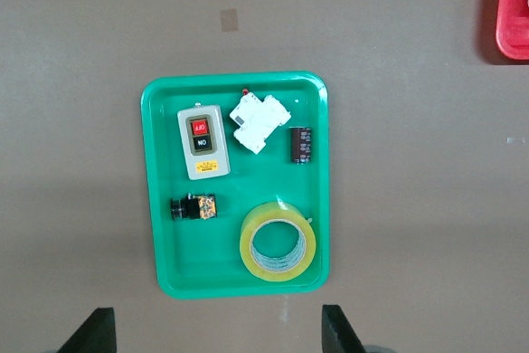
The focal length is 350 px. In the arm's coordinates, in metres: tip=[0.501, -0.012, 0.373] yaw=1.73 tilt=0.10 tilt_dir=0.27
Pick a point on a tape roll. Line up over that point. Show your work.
Tape roll: at (280, 269)
Going straight down, the gripper lands at: (232, 174)
Gap right in the image ≈ 0.068 m
Gap up in the image ≈ -0.137 m
Image right, in the arm's axes = (cos(yaw), sin(yaw)) = (cos(1.73), sin(1.73)) = (-0.159, 0.987)
Image up, in the arm's axes = (-sin(yaw), cos(yaw)) = (-0.987, -0.159)
Move = gap right × image right + gap up × image up = 0.068 × (-0.159, 0.987) + (-0.137) × (-0.987, -0.159) = (0.124, 0.089) m
New position = tip + move = (0.501, -0.012) + (0.124, 0.089) = (0.625, 0.077) m
Distance to move = √(0.124² + 0.089²) = 0.153 m
Lined up already (within 0.02 m)? 0.153 ≥ 0.02, so no
